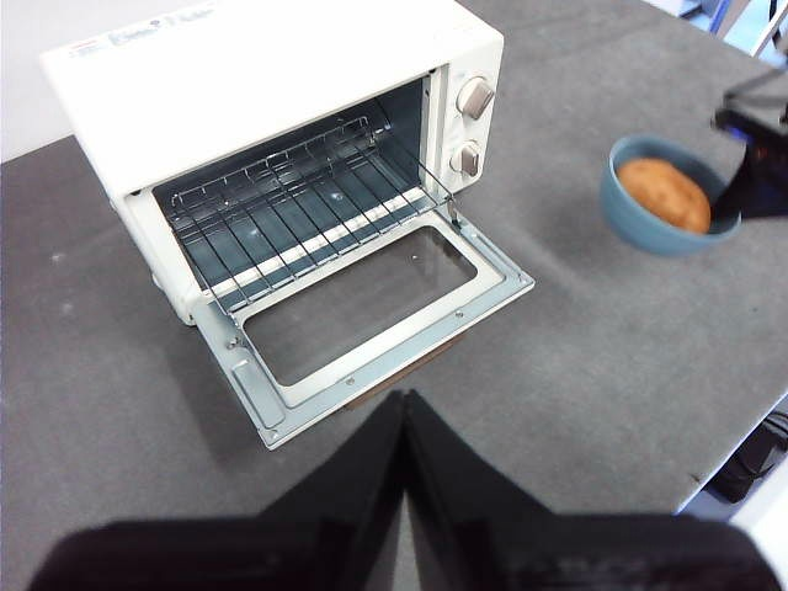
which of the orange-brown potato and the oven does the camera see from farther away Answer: the oven
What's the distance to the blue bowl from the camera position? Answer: 50.2 centimetres
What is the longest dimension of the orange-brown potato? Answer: 9.3 centimetres
